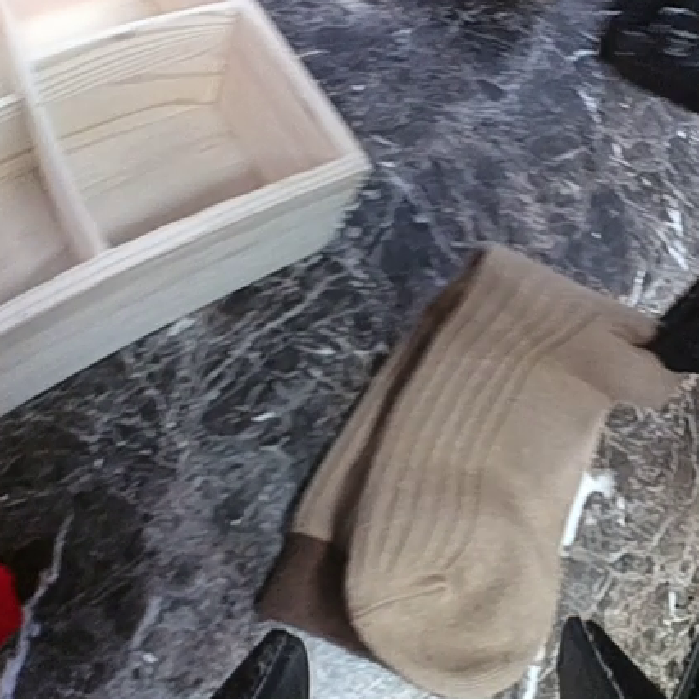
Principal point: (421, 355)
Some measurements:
[request] Describe the tan-brown ribbed sock's position with the gripper's fingertips as the reference point: three values x, y, z in centimeters, camera axes x right, y down, z forward.
[reply] (0.4, -0.6, 8.9)
